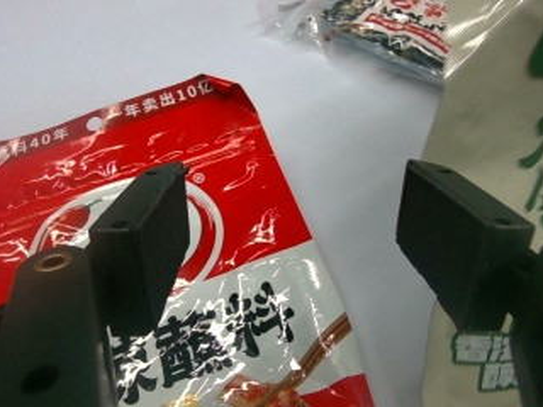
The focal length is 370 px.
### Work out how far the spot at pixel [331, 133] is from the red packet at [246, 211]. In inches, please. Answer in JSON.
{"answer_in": 3.5}

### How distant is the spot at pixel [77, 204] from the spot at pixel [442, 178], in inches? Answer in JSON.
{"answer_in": 6.1}

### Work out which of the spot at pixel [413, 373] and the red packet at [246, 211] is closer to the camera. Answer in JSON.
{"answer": "spot at pixel [413, 373]"}

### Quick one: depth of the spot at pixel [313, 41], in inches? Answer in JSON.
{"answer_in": 11.2}

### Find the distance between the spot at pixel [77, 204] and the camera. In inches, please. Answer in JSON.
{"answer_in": 6.7}

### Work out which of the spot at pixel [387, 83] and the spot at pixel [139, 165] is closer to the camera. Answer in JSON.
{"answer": "spot at pixel [139, 165]"}

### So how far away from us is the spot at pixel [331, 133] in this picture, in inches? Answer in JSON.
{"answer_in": 9.0}

